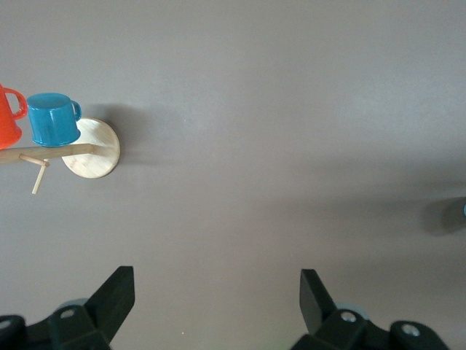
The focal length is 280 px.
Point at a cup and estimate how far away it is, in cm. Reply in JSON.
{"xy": [54, 113], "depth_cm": 43.9}
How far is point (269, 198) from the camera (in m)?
0.611
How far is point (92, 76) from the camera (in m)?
0.584
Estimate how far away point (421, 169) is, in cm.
58.7
